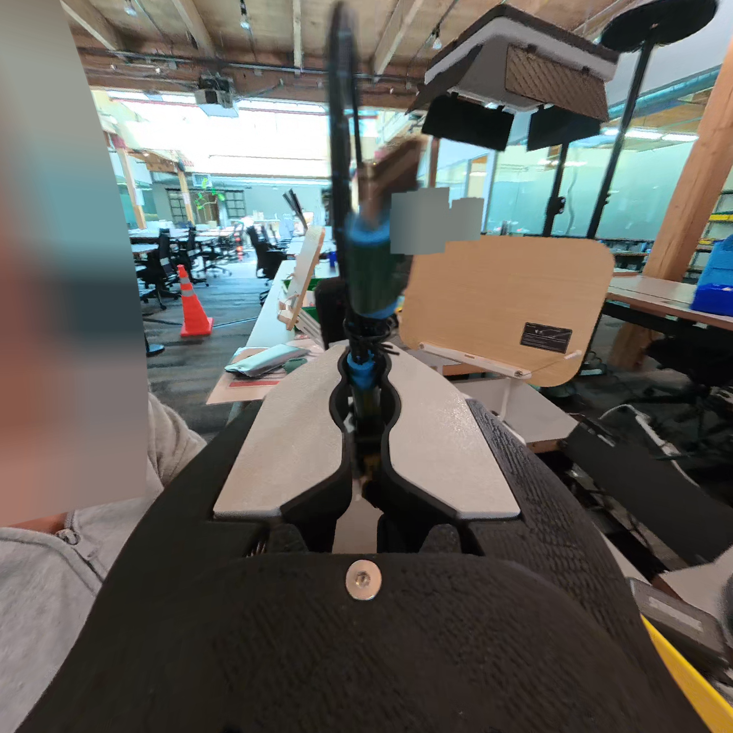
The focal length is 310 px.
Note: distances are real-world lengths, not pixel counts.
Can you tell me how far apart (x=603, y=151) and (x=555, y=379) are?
532.4 cm

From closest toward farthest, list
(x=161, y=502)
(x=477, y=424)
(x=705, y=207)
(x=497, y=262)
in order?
(x=161, y=502), (x=477, y=424), (x=497, y=262), (x=705, y=207)

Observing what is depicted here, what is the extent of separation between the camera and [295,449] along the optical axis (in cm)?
7.8

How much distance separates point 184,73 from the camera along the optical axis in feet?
14.935

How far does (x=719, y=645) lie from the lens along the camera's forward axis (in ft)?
0.898

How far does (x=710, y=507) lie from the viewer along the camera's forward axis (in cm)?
41.6

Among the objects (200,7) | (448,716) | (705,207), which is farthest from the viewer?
(200,7)

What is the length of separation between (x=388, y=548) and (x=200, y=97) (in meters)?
6.496

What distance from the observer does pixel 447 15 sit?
368.4 cm

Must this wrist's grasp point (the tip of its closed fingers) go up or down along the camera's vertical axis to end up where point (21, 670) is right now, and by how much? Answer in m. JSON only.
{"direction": "down", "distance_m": 0.194}

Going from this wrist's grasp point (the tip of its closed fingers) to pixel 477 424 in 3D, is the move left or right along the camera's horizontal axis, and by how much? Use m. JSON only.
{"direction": "right", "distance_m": 0.031}

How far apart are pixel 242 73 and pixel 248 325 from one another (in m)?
4.259

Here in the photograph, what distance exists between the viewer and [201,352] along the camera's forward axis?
9.483 ft

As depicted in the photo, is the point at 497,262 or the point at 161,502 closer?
the point at 161,502

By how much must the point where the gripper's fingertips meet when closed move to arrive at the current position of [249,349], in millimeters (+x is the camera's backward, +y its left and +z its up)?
(-757, 344, 43)

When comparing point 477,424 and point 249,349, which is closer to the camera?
point 477,424

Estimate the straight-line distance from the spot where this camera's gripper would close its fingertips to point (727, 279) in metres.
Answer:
2.202

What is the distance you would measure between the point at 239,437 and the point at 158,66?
22.324 ft

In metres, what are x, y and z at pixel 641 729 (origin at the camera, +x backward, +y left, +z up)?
(-0.037, -0.033, -0.043)

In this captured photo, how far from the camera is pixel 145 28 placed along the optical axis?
4.024 metres

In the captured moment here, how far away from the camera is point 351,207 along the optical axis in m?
0.076

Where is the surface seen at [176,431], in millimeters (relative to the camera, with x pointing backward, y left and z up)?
(-362, 224, -77)

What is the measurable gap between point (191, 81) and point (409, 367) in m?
6.742

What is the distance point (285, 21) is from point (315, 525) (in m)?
5.924

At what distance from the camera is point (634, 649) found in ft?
0.150

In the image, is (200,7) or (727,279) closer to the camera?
(727,279)

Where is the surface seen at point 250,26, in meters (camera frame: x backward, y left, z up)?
(-3.991, 1.509, 4.412)
